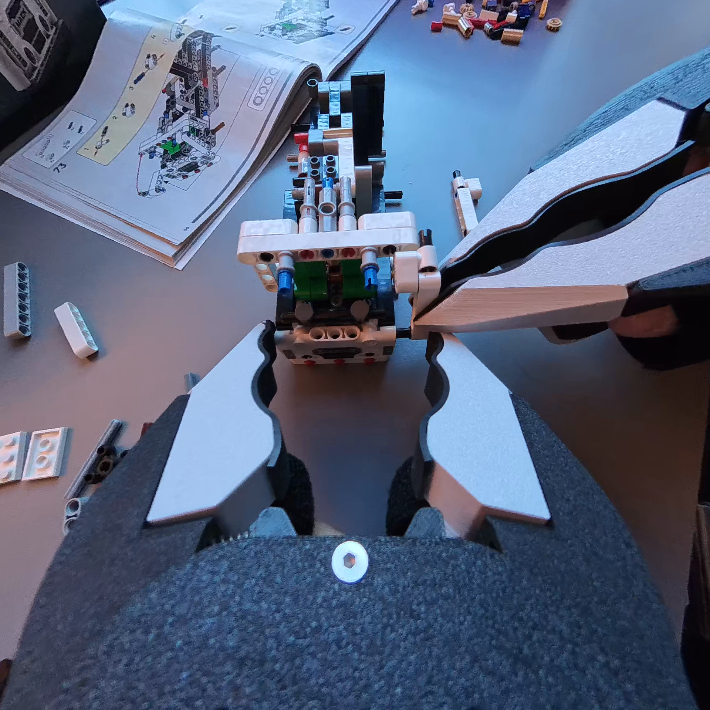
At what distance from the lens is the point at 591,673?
3.9 cm

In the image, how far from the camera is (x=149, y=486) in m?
0.07

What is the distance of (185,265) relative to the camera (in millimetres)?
191

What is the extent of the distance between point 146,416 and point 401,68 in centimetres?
32.8

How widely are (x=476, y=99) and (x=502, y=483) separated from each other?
0.963 feet

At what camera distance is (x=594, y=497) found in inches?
2.51

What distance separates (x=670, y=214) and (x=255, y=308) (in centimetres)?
17.6

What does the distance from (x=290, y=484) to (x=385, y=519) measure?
0.05 meters

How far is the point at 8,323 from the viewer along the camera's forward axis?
0.17 metres

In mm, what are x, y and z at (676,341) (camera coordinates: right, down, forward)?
(104, -4, 96)

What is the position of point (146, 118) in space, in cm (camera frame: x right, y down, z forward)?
(-16.1, -18.3, 23.0)

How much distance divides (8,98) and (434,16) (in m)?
0.36

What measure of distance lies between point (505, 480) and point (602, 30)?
412 mm

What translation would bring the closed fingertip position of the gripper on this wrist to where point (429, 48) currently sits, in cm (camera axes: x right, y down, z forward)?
(6.5, -25.5, 10.9)

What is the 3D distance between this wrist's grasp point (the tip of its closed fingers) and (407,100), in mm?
212

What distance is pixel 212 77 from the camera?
0.22m

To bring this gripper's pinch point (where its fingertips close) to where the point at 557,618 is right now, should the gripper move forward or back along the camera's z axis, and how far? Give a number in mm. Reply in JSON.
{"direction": "back", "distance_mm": 109}

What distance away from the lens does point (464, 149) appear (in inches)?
8.56

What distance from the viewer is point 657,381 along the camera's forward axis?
6.07 inches

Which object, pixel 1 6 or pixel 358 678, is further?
pixel 1 6

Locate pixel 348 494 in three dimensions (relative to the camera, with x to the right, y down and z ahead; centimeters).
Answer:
(-0.3, 6.6, 14.2)

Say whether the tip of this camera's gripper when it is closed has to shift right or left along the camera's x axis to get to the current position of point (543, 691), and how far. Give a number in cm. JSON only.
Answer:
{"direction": "right", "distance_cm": 2.4}

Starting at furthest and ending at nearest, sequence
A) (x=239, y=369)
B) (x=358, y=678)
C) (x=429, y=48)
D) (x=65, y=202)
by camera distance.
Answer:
1. (x=429, y=48)
2. (x=65, y=202)
3. (x=239, y=369)
4. (x=358, y=678)

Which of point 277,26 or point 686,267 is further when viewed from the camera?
point 277,26

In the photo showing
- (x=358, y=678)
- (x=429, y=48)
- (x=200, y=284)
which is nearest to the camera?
(x=358, y=678)

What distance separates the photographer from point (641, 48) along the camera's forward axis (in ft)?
0.82
